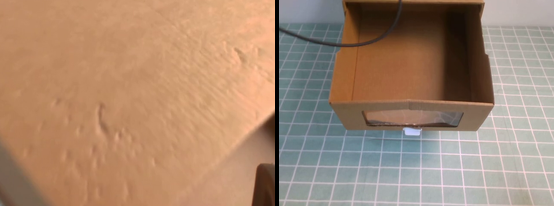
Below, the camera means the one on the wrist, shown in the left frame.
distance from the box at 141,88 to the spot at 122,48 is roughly 0.03 m
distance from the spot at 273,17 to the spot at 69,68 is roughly 0.13 m
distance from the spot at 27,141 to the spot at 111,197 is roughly 0.04 m
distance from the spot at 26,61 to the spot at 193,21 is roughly 0.10 m
